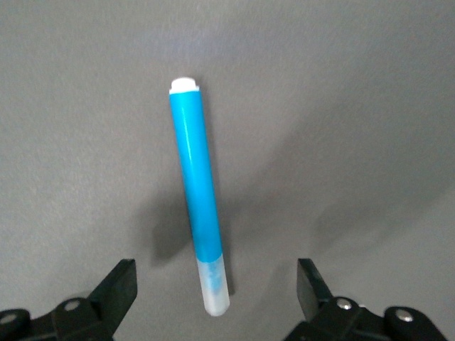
Q1. How far from the camera would you say the blue marker at (185, 99) is? [mm] Reply in plain English.
A1. From the lens, the blue marker at (185, 99) is about 129 millimetres away.

Q2. For my lab report, what is the width of the blue marker at (185, 99)? [mm] Reply in plain English.
A2. A gripper closing on the blue marker at (185, 99) needs an opening of about 15 millimetres.

